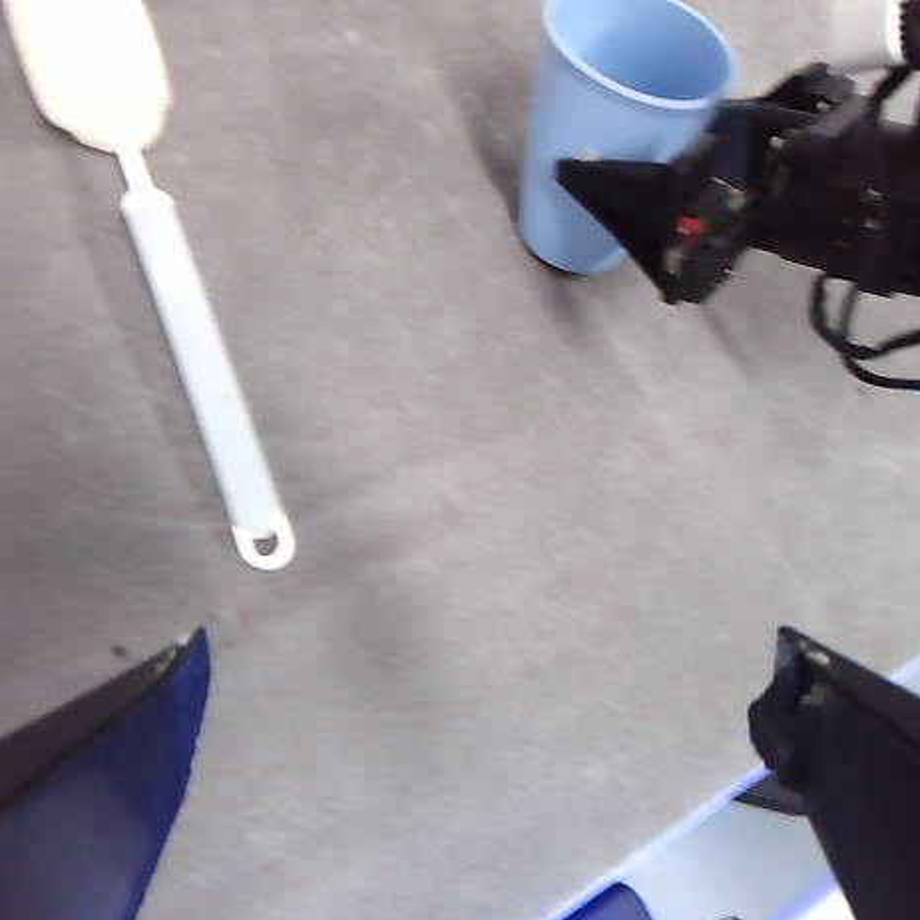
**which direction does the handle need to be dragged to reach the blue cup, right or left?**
Right.

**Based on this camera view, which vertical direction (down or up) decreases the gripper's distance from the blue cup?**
Up.

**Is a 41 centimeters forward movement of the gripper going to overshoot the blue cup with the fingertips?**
Yep.

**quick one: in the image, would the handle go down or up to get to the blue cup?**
Up.

